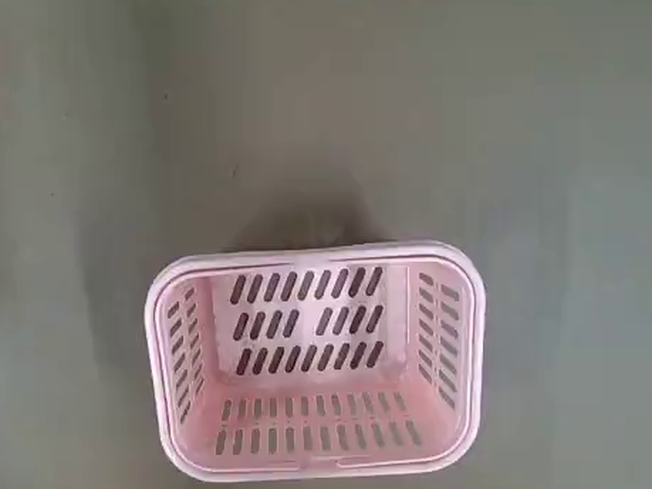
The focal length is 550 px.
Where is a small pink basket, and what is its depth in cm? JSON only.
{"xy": [304, 363], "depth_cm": 61.4}
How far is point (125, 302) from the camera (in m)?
0.602
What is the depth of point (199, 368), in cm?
57.5
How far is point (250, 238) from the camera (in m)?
0.576
